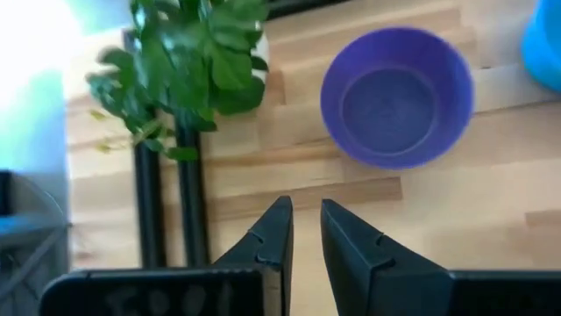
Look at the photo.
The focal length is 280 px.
gripper to the purple bowl seen at [396, 97] move?? left right up down fwd back
Answer in cm. A rough figure will do.
Shift 10 centimetres right, 2 centimetres up and 18 centimetres forward.
The gripper should point straight at the small green leafy plant seen at [185, 70]. How far must it move in each in-plane direction, in cm? A rough figure will do.
7 centimetres left and 5 centimetres up, roughly.
Guess how far the small green leafy plant seen at [185, 70] is from the lens. Answer in cm. A rough figure will do.
Around 18 centimetres.
